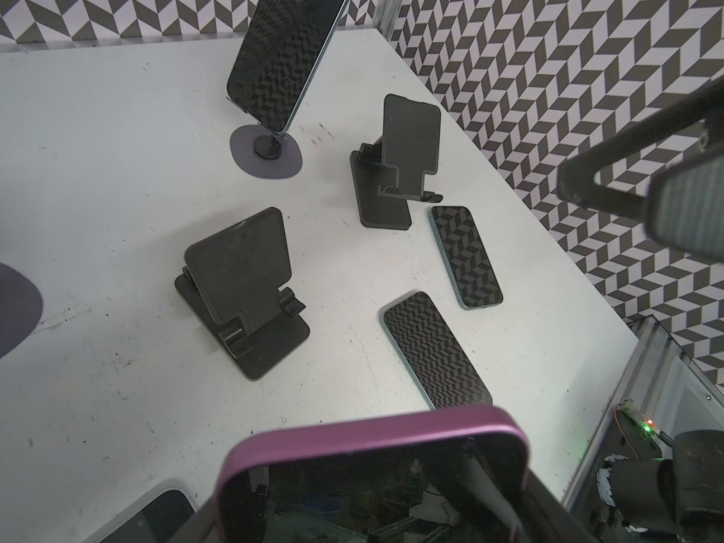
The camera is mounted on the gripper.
Which lies at a shorter distance from the camera: the spot at pixel (x=150, y=340) or the spot at pixel (x=213, y=178)?
The spot at pixel (x=150, y=340)
Which object lies further away from the lens, the spot at pixel (x=609, y=506) or the spot at pixel (x=430, y=41)?
The spot at pixel (x=430, y=41)
Please estimate how far the spot at pixel (x=150, y=340) lies from the spot at pixel (x=609, y=506). (in inches)
19.2 inches
depth from camera for the spot at pixel (x=515, y=327)
(in inches)
15.5 inches
What is the true 3D distance from the spot at pixel (x=213, y=178) to the spot at pixel (x=515, y=327) in inches?
16.0 inches
Between the spot at pixel (x=412, y=288) and the spot at pixel (x=503, y=235), what's the distance in inches?
7.8 inches
Which of the spot at pixel (x=412, y=288) and the spot at pixel (x=503, y=235) is at the greater distance from the camera?
The spot at pixel (x=503, y=235)
